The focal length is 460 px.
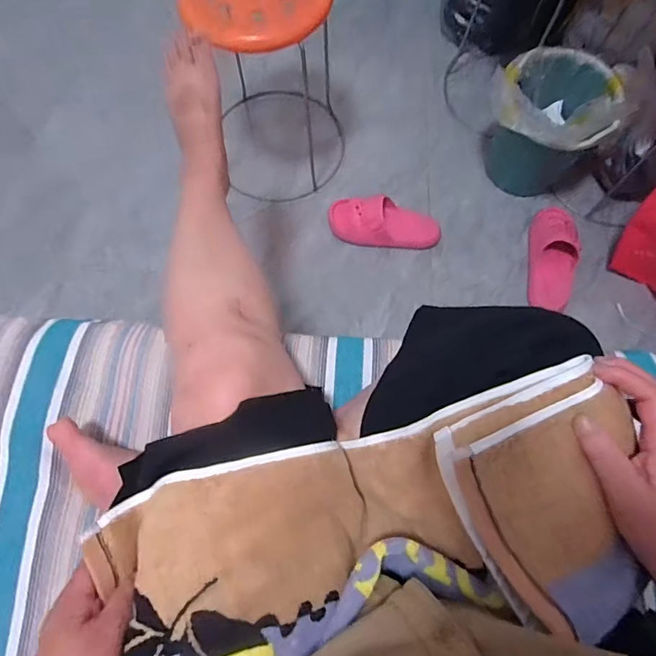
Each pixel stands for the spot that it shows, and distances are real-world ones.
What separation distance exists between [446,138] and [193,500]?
1.245 m

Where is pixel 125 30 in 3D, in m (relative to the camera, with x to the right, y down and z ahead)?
(-0.666, -0.975, 1.502)

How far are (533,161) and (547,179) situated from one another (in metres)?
0.059

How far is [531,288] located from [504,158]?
355 millimetres

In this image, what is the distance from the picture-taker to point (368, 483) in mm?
402

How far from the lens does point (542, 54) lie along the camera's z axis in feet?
3.421

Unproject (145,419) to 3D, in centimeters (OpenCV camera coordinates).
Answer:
(-19.8, 9.9, 49.6)

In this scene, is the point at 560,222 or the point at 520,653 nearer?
the point at 520,653

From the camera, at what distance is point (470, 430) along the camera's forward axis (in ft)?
1.157

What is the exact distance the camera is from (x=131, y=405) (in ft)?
1.640

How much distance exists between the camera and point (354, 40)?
140.7cm

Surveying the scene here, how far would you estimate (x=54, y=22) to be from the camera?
1559 mm

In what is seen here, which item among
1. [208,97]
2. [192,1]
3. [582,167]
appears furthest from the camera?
[582,167]

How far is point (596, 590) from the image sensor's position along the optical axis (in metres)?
0.334

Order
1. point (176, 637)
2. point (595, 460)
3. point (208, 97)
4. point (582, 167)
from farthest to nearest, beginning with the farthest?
point (582, 167)
point (208, 97)
point (595, 460)
point (176, 637)

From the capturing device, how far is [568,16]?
1421 mm

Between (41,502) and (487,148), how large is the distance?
122.7cm

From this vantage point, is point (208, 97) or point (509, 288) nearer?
point (208, 97)

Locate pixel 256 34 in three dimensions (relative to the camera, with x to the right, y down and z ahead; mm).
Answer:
(-128, -529, 825)

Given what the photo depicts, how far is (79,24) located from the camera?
60.74 inches

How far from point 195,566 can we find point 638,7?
1.486 m

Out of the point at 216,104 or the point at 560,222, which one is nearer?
the point at 216,104

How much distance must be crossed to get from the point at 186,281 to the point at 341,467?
237 mm
